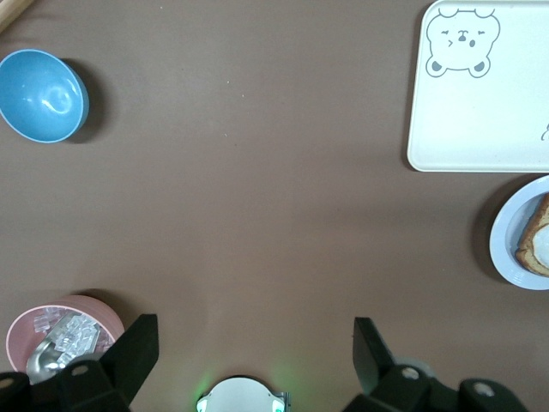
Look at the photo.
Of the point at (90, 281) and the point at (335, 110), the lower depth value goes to the point at (335, 110).
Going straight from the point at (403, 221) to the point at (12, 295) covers 30 inches.
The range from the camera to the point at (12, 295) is 26 inches.
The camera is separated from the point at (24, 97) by 21 inches.
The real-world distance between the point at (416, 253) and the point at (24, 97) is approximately 28 inches.
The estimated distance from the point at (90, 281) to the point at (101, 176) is 8 inches.
